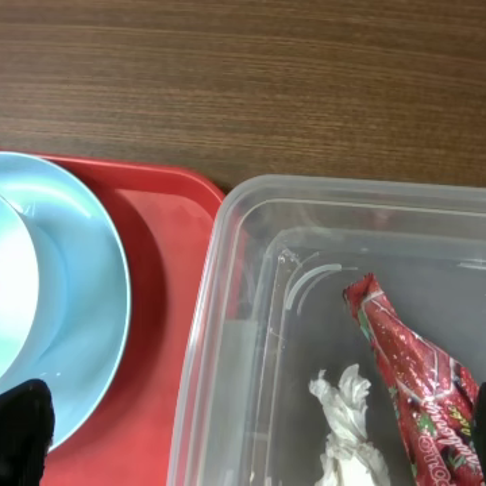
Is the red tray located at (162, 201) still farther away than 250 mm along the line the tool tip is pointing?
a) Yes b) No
b) No
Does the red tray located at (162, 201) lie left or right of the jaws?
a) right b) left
b) left
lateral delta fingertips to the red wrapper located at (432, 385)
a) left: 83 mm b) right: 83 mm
b) right: 83 mm
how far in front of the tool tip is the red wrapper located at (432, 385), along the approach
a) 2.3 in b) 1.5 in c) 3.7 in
c) 3.7 in
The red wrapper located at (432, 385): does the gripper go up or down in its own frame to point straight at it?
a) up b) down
b) down
